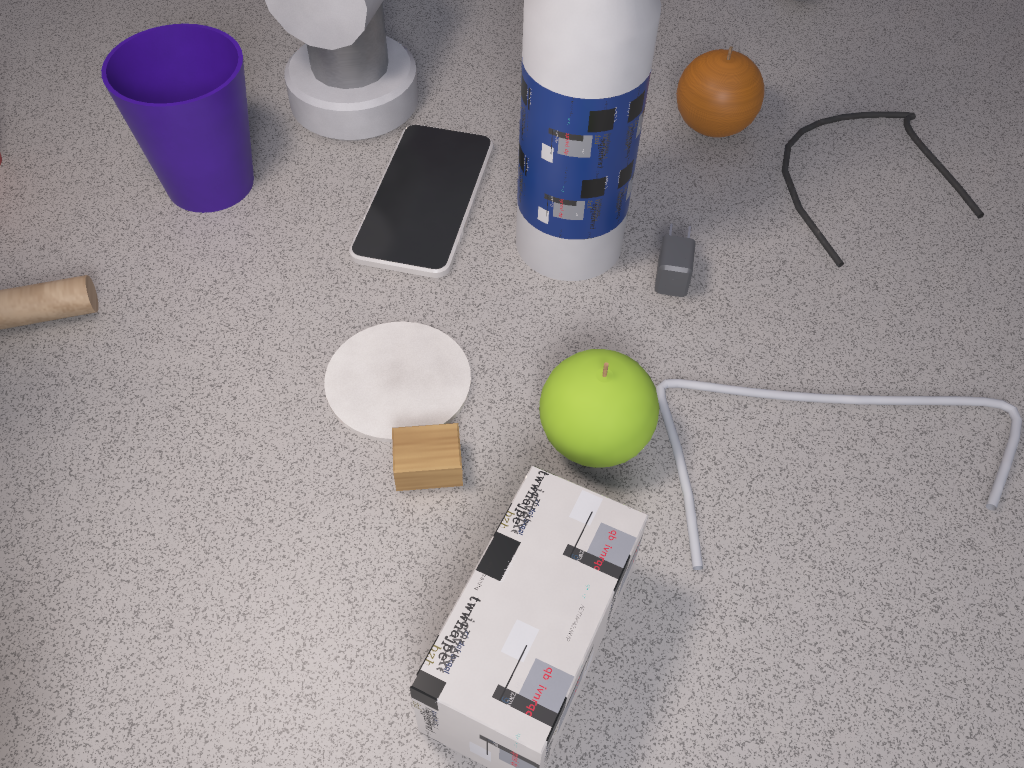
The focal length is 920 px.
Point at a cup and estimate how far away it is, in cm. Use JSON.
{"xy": [192, 130], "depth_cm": 60.1}
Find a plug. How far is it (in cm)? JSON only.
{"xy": [675, 265], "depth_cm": 61.0}
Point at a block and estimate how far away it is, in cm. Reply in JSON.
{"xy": [427, 457], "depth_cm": 52.4}
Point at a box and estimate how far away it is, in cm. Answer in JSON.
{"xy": [528, 624], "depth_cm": 41.9}
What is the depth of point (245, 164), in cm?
66.0
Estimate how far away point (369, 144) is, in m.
0.718
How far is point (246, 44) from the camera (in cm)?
79.2
